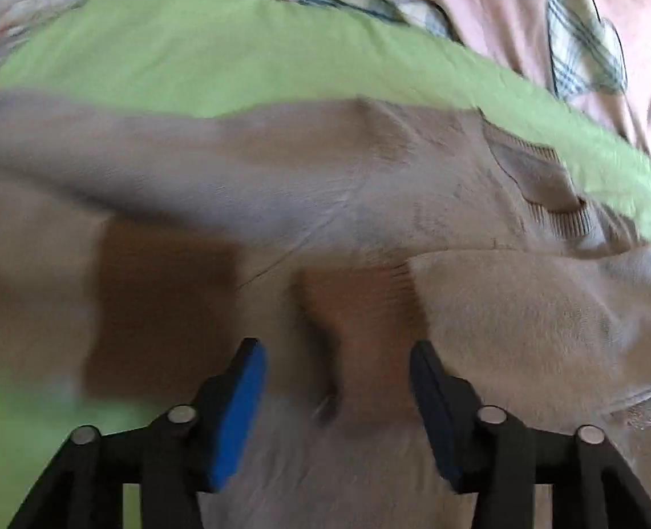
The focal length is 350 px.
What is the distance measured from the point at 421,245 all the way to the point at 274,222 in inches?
3.36

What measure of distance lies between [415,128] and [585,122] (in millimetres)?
374

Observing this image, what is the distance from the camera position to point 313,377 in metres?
0.146

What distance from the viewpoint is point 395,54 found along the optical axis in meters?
0.317

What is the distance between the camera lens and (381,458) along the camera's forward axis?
0.133 metres

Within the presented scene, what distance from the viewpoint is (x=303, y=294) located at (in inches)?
6.49

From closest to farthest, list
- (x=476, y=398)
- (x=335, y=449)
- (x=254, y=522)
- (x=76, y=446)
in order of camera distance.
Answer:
(x=76, y=446), (x=476, y=398), (x=254, y=522), (x=335, y=449)

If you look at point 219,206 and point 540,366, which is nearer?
point 219,206

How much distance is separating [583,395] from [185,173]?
0.898 feet

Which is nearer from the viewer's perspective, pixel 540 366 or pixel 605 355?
pixel 540 366

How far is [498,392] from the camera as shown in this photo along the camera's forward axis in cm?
16.3

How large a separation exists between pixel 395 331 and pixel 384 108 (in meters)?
0.164

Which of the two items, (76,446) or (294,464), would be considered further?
(294,464)

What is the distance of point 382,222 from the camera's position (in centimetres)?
19.3

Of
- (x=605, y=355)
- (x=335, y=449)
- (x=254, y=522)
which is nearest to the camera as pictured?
(x=254, y=522)

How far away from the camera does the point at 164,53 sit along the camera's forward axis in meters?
0.229

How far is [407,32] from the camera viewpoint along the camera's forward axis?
334 millimetres

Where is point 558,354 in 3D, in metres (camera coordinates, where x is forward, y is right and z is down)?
(0.192, 0.154, 0.061)

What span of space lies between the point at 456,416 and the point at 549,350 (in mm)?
161

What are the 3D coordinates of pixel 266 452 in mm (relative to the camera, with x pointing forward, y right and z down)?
(123, -23, 74)

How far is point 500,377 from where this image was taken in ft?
0.554

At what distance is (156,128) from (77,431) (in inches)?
7.37

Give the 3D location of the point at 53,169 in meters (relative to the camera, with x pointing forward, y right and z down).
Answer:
(0.123, -0.127, -0.043)
